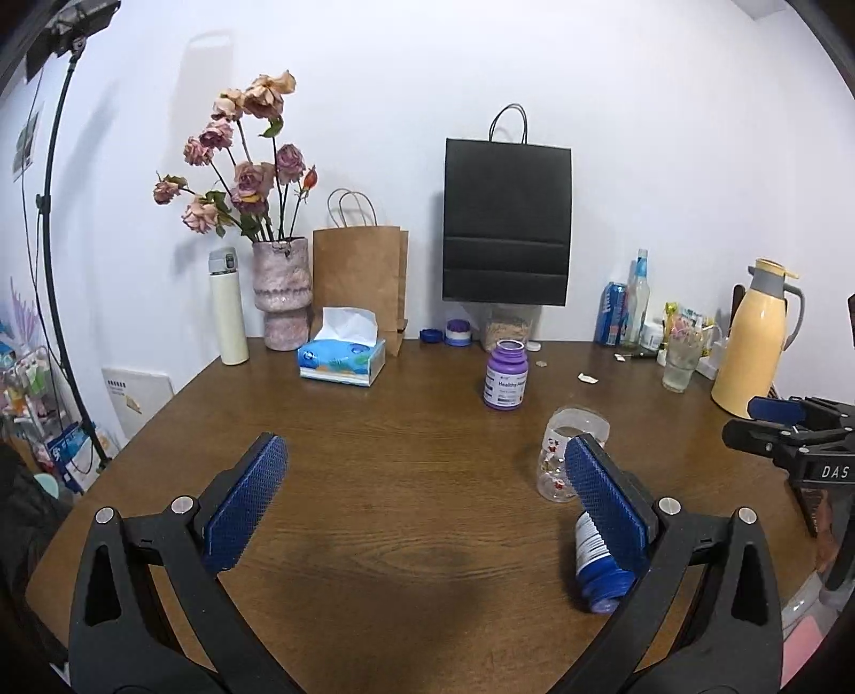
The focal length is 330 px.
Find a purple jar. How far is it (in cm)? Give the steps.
Location: (508, 362)
Edges: (486, 372), (526, 377)
Size in the image = sqrt((526 - 486)**2 + (377 - 372)**2) = 40 px
True size ~ 6.1 cm
Distance from the camera = focal length * true size / size in the image = 330 * 6.1 / 40 = 50.3 cm
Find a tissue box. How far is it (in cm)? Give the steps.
Location: (325, 360)
Edges: (341, 341), (341, 382)
Size in the image = 382 - 341 = 41 px
True size ~ 7.1 cm
Distance from the camera = focal length * true size / size in the image = 330 * 7.1 / 41 = 57.1 cm
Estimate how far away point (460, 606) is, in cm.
20.0
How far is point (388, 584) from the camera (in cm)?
22.0
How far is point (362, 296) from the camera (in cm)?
66.5
